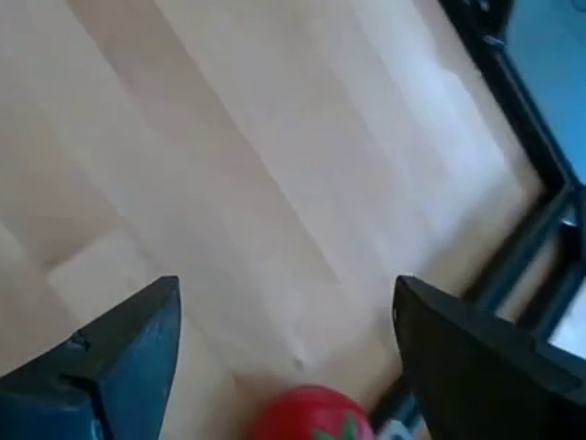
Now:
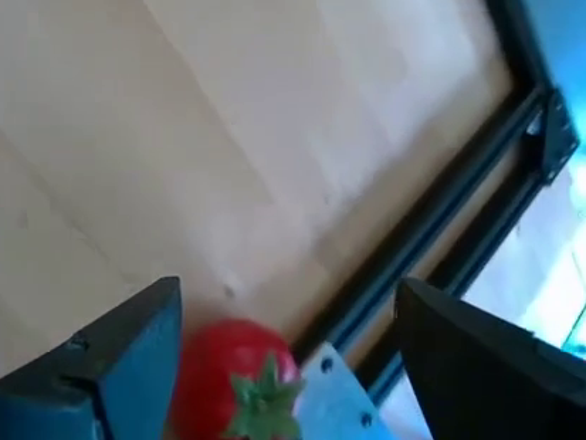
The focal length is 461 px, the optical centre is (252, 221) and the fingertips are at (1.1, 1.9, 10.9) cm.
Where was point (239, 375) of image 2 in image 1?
[320, 433]
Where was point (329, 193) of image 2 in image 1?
[384, 277]
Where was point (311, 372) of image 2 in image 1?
out of view
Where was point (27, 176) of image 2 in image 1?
[136, 247]
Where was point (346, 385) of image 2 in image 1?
out of view
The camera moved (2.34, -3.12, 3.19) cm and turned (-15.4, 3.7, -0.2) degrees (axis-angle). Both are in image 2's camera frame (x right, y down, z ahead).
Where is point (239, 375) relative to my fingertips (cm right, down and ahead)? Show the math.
In image 1: (320, 433)
Lens distortion: small
Corrected for the turn = (320, 433) rotated by (15.4, -3.7, 0.2) degrees = (285, 296)
Disparity in y = 296 − 375 = -79 px
Pixels from centre = 296 − 221 = 75 px
Depth = (focal length × move down − pixels from centre × move ahead) / disparity = (461 × (-3.12) − 75 × 3.19) / (-79) = (-1438.32 − 239.25) / (-79) = -1677.57 / (-79) = 21.2 cm
Right of the camera = (x − centre x) × depth / focal length = (239 − 252) × 21.2 / 461 = -0.6 cm
Down from the camera = (y − centre y) × depth / focal length = (375 − 221) × 21.2 / 461 = 7.1 cm
From the fingertips = (right, down, depth) − fingertips = (-0.6, 7.1, 21.2) − (1.1, 1.9, 10.9) = (-1.7, 5.2, 10.3) cm
Would the fingertips close on that exact spot? no
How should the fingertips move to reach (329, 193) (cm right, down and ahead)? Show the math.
In image 1: (384, 277)
Lens distortion: small
Corrected for the turn = (384, 277) rotated by (15.4, -3.7, 0.2) degrees = (353, 153)
Disparity in y = 153 − 193 = -40 px
Pixels from centre = 153 − 221 = -68 px
Depth = (focal length × move down − pixels from centre × move ahead) / disparity = (461 × (-3.12) − (-68) × 3.19) / (-40) = (-1438.32 − (-216.92)) / (-40) = -1221.4 / (-40) = 30.5 cm
Right of the camera = (x − centre x) × depth / focal length = (329 − 252) × 30.5 / 461 = 5.1 cm
Down from the camera = (y − centre y) × depth / focal length = (193 − 221) × 30.5 / 461 = -1.9 cm
From the fingertips = (right, down, depth) − fingertips = (5.1, -1.9, 30.5) − (1.1, 1.9, 10.9) = (4.0, -3.8, 19.6) cm
Would the fingertips close on that exact spot? no
